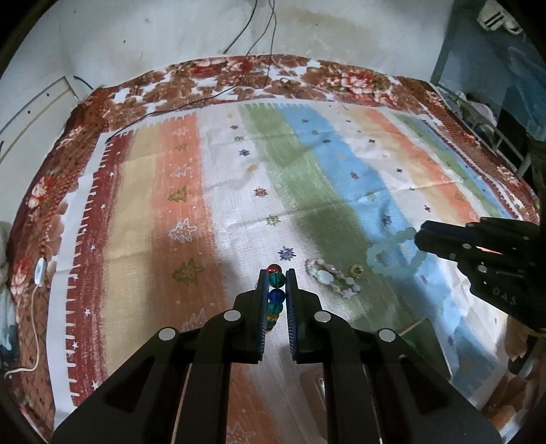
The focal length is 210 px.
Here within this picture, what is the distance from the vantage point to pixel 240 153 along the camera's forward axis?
1.307ft

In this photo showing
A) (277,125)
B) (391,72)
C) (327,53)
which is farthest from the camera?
(391,72)

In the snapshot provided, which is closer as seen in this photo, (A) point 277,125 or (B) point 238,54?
(A) point 277,125

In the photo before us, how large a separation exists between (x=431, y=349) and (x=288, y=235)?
247mm

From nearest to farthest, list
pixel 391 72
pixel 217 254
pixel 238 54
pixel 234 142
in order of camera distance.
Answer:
pixel 217 254 → pixel 234 142 → pixel 238 54 → pixel 391 72

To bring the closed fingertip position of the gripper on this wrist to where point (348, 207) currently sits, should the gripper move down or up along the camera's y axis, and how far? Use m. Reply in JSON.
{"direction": "up", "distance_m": 0.066}

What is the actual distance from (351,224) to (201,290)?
0.242m

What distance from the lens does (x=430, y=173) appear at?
0.456 m

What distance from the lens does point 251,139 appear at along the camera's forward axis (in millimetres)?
433

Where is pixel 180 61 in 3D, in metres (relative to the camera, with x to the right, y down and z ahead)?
(-0.433, -0.738, 0.655)

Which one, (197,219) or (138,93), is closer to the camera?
(197,219)

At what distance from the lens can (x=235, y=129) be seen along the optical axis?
452mm

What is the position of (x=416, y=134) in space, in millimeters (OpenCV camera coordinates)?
(535, -350, 612)

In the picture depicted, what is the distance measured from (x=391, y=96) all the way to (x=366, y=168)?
72.6 centimetres

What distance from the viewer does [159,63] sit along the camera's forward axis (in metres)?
0.620

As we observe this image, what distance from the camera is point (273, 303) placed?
0.375 ft

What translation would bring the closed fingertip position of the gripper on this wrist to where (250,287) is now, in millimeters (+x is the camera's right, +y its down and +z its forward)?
(-31, 40, 117)

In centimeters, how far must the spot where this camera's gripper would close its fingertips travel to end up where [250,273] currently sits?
13.4

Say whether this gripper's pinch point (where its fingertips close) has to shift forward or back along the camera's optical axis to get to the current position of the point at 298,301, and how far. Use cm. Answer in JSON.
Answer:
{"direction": "back", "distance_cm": 4.1}

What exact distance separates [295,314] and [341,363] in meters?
0.031

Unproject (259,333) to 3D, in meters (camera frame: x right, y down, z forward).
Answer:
(-0.007, 0.041, 0.073)

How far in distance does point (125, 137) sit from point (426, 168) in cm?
83.2

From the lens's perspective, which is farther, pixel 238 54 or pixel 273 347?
pixel 238 54

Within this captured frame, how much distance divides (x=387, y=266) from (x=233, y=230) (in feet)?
0.773

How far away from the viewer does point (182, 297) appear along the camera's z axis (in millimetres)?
227

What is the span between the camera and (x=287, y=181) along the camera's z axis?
1.200 feet

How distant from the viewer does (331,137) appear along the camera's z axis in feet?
1.558
